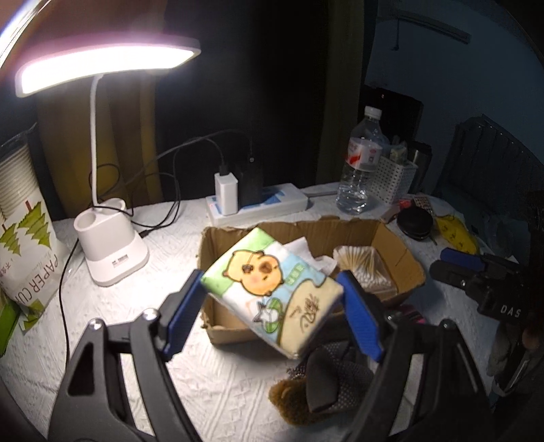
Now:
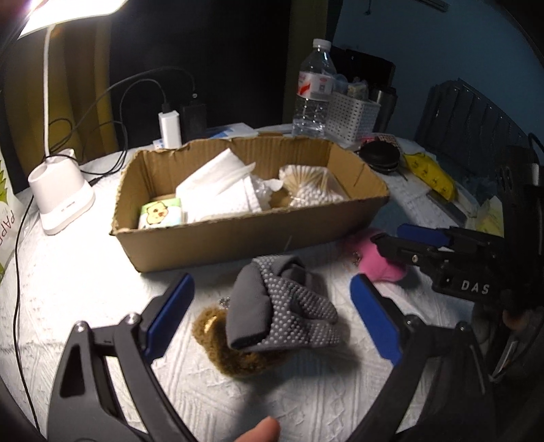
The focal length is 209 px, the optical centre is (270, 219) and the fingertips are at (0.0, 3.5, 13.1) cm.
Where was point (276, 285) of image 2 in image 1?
[342, 368]
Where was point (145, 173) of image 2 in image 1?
[211, 247]
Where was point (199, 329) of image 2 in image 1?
[277, 396]
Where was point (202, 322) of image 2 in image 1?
[280, 391]
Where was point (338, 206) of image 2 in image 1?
[384, 293]
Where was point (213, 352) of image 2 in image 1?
[287, 411]
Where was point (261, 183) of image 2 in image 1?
[321, 270]
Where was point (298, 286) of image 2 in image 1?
[356, 366]
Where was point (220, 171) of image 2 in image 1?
[289, 259]
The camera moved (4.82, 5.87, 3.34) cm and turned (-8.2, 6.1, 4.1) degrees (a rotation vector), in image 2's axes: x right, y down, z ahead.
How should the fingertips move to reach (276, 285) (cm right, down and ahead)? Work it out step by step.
Same point in image 1: (342, 368)
Lens distortion: too large to triangulate
Depth ≈ 12.1 cm
Right of the camera ≈ 0.4 cm
Down from the camera ≈ 4.0 cm
Offset = (right, down, depth) − fingertips = (0.4, 4.0, 12.1) − (0.0, 3.5, 13.1) = (0.4, 0.5, -1.0) cm
Between the fingers? yes
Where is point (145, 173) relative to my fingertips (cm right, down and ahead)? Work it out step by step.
Same point in image 1: (211, 247)
Lens distortion: too large to triangulate
Depth ≈ 20.6 cm
Right of the camera ≈ -14.4 cm
Down from the camera ≈ -5.4 cm
Offset = (right, down, depth) − fingertips = (-14.4, -5.4, 20.6) − (0.0, 3.5, 13.1) = (-14.4, -8.9, 7.5) cm
Between the fingers? no
